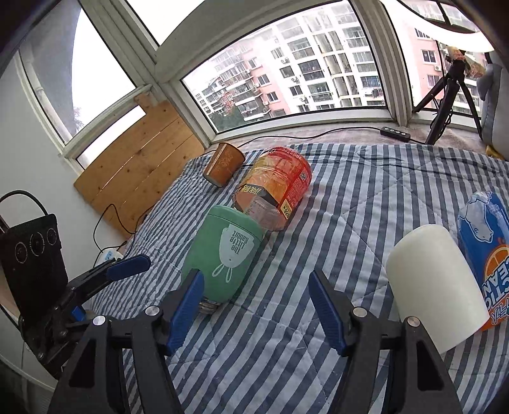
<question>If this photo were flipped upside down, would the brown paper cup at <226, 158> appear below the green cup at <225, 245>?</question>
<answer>Yes</answer>
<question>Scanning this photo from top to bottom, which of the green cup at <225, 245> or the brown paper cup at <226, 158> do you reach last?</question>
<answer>The green cup</answer>
